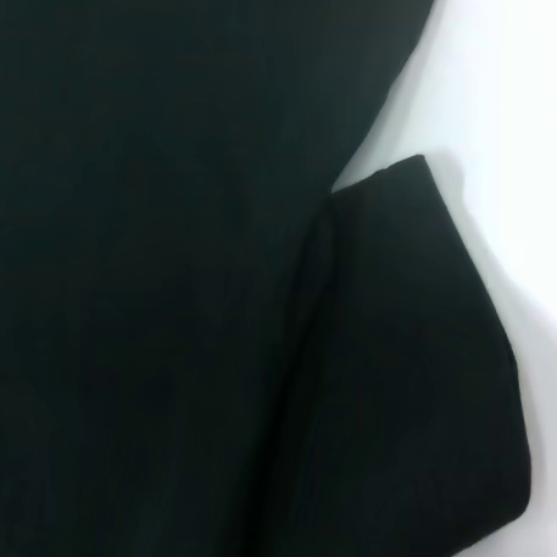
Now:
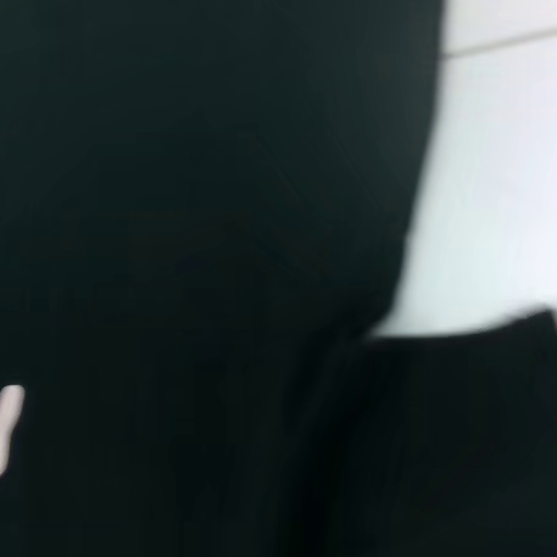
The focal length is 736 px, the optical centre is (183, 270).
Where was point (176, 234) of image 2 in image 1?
[136, 136]
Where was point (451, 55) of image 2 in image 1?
out of view
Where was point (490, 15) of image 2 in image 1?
out of view
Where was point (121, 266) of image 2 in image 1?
[74, 177]
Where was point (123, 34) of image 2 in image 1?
out of view
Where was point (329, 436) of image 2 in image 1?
[323, 352]
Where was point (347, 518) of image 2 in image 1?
[349, 444]
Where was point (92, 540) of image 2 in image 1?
[52, 488]
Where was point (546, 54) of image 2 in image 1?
out of view
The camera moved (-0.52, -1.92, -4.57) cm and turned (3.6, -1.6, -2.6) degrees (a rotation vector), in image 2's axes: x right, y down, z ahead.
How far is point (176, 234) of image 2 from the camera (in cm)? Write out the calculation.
In image 1: (136, 136)
Lens distortion: small
Corrected for the turn = (136, 136) rotated by (-3.6, 1.6, 2.6) degrees = (162, 182)
Parallax in y = 182 - 234 = -52 px
Pixels from centre = 182 - 270 = -88 px
Depth = (focal length * move down - pixels from centre * move ahead) / parallax = (736 * (-1.92) - (-88) * (-4.57)) / (-52) = (-1413.12 - 402.16) / (-52) = -1815.28 / (-52) = 34.9 cm
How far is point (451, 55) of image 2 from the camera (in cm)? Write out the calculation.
In image 1: out of view, so can't triangulate
Depth ≈ 31.5 cm
